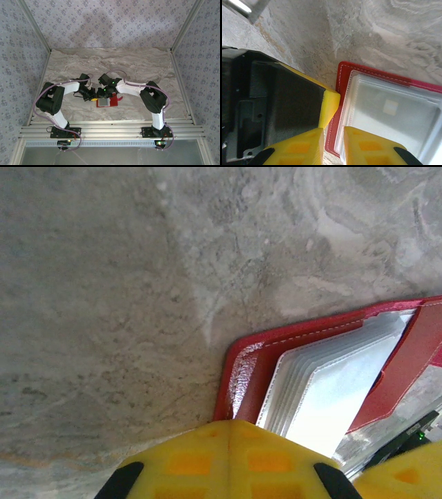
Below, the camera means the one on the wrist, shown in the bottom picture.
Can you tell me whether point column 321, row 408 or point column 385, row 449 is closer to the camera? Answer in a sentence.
Point column 321, row 408 sits closer.
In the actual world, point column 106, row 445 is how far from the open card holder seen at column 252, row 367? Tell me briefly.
Around 0.044 m.
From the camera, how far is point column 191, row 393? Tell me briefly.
0.076 m from the camera.
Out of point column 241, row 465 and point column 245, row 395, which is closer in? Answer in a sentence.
The nearer one is point column 241, row 465.
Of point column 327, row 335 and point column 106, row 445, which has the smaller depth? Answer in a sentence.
Point column 106, row 445 is nearer the lens.
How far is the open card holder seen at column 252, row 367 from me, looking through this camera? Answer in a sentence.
It's about 0.081 m away.
